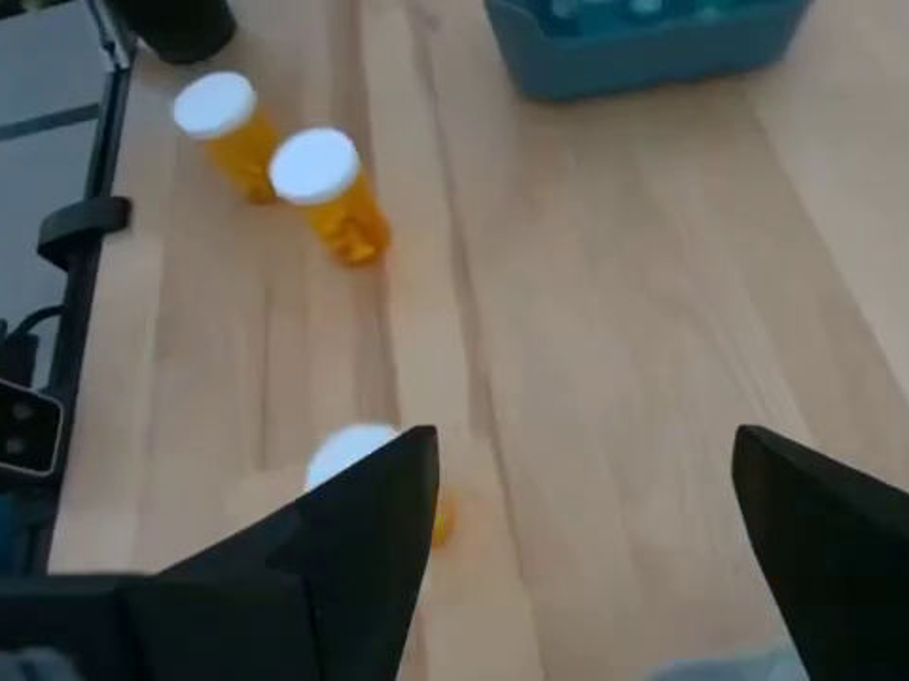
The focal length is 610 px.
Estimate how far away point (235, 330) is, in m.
0.347
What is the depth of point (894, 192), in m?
0.327
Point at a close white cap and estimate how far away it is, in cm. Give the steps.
Location: (216, 101)
Opposite edges: (177, 124), (251, 87)
Apparent size = sqrt((251 - 177)^2 + (124 - 87)^2) = 83 px
Actual size: about 4.5 cm
Depth = focal length * actual size / apparent size = 610 * 4.5 / 83 = 33.1 cm
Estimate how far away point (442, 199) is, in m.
0.368
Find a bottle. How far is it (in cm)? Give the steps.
Location: (319, 178)
Opposite edges: (300, 134), (354, 263)
Apparent size = sqrt((354 - 300)^2 + (263 - 134)^2) = 140 px
Actual size: about 7.5 cm
Depth = focal length * actual size / apparent size = 610 * 7.5 / 140 = 32.7 cm
